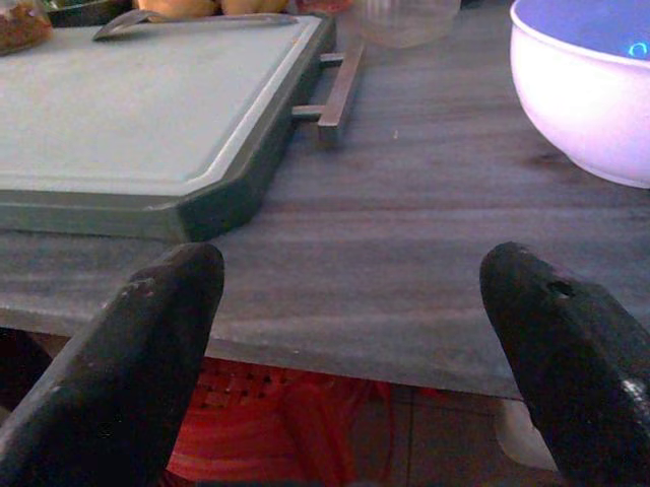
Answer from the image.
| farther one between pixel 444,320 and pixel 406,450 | pixel 406,450 |
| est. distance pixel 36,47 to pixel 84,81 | 5.0 inches |
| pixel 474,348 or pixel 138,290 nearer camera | pixel 138,290 |
